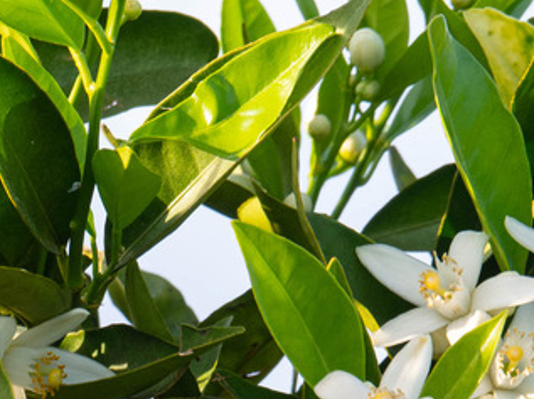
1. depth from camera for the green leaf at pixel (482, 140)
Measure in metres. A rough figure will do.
about 0.41m
